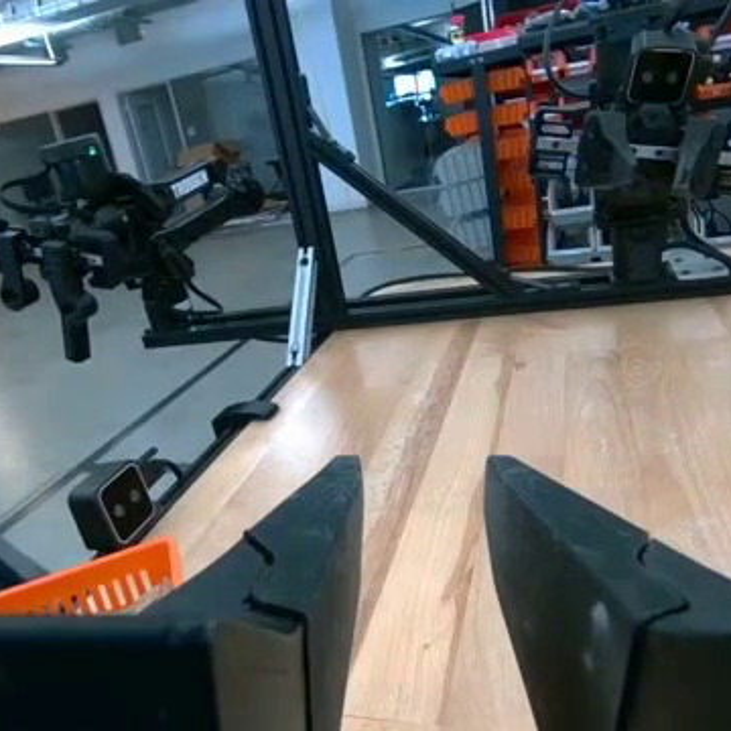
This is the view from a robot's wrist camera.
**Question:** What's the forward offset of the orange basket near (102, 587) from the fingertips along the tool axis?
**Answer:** Roughly 17.3 centimeters.

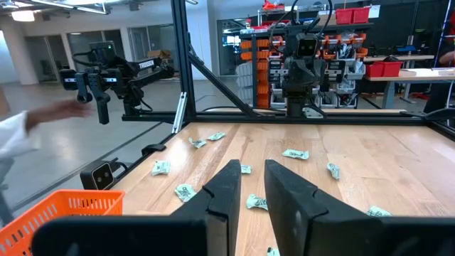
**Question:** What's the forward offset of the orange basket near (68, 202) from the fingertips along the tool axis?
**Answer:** Roughly 17.0 centimeters.

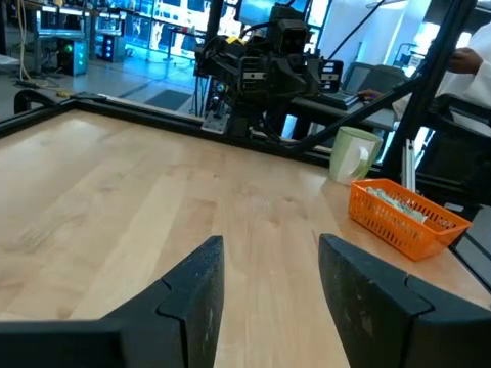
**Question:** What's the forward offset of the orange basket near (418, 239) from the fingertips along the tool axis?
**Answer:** Roughly 29.6 centimeters.

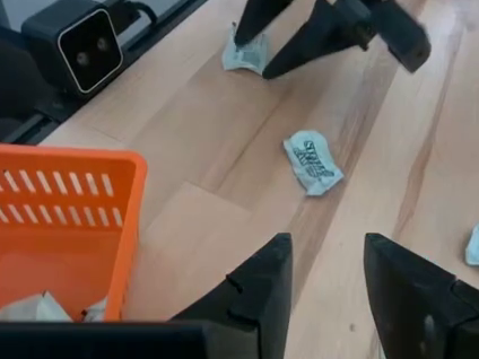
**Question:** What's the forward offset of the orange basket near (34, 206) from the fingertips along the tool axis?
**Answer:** Roughly 6.9 centimeters.

